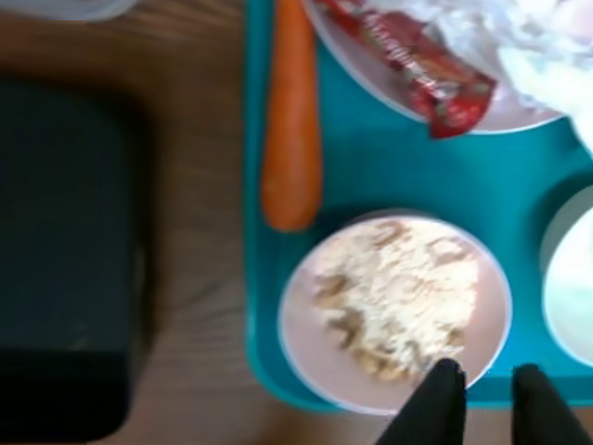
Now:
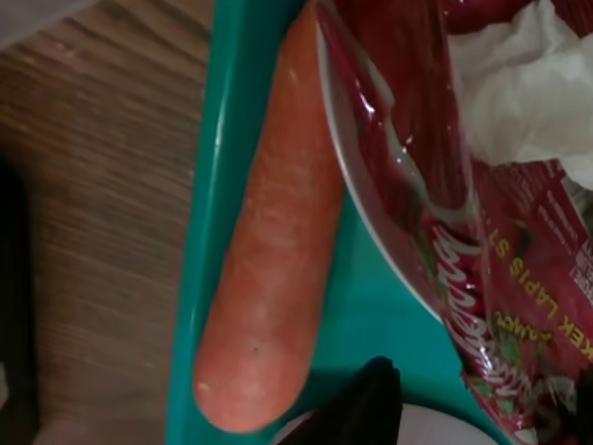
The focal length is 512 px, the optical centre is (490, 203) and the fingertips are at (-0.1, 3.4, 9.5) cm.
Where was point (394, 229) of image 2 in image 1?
[352, 42]
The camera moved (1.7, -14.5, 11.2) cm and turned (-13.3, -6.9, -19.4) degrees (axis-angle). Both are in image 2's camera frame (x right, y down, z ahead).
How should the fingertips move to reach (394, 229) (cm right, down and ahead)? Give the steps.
Match in image 1: (352, 42)
Lens distortion: small
Corrected for the turn = (352, 42) rotated by (13.3, 6.9, 19.4) degrees = (491, -126)
Disparity in y = -126 − 229 = -355 px
Pixels from centre = -126 − 203 = -329 px
Depth = (focal length × move down − pixels from centre × move ahead) / disparity = (512 × (-14.5) − (-329) × 11.2) / (-355) = (-7424 − (-3684.8)) / (-355) = -3739.2 / (-355) = 10.5 cm
Right of the camera = (x − centre x) × depth / focal length = (394 − 490) × 10.5 / 512 = -2.0 cm
Down from the camera = (y − centre y) × depth / focal length = (229 − 203) × 10.5 / 512 = 0.5 cm
Offset = (right, down, depth) − fingertips = (-2.0, 0.5, 10.5) − (-0.1, 3.4, 9.5) = (-1.9, -2.9, 1.0) cm
Would closing now pinch that exact spot? no
